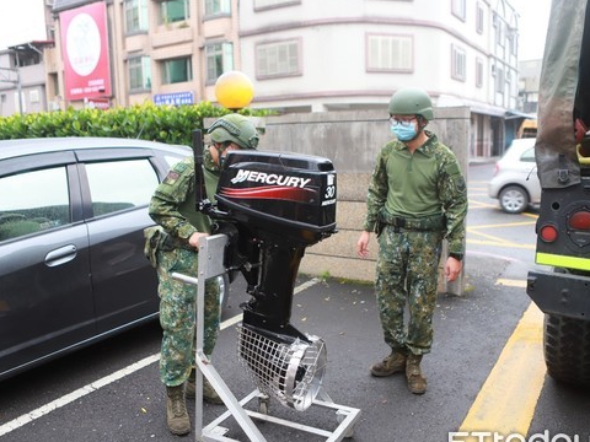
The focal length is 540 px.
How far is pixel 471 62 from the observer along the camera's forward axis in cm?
2942

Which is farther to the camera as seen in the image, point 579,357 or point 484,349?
point 484,349

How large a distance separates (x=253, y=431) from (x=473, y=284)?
3601 mm

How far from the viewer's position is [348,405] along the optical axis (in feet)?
10.2

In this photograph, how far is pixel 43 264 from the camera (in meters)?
3.17

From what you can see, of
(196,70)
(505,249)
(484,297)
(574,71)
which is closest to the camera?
(574,71)

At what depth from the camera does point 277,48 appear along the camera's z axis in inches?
981

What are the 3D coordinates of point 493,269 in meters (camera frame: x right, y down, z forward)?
(2.20, 0.54, 6.00)

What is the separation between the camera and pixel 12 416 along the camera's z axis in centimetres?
306

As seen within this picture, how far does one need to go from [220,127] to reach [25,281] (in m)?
1.46

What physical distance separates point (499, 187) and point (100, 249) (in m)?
9.12

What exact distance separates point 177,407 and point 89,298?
99 cm

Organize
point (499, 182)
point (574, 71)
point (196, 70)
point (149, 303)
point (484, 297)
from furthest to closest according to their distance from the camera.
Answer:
point (196, 70) > point (499, 182) > point (484, 297) > point (149, 303) > point (574, 71)

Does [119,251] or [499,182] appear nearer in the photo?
[119,251]

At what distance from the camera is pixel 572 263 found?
2594mm

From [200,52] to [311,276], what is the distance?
2399 cm

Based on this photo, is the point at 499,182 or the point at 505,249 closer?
the point at 505,249

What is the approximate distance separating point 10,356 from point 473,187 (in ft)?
52.7

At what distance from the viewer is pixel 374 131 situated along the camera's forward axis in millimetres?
5299

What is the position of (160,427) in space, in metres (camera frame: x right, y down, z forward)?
(-0.72, 1.11, 2.92)

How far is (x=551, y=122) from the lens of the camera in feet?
8.75

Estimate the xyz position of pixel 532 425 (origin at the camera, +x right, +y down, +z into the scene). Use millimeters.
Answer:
(1255, 1080, 2851)

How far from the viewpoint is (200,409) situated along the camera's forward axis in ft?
8.27
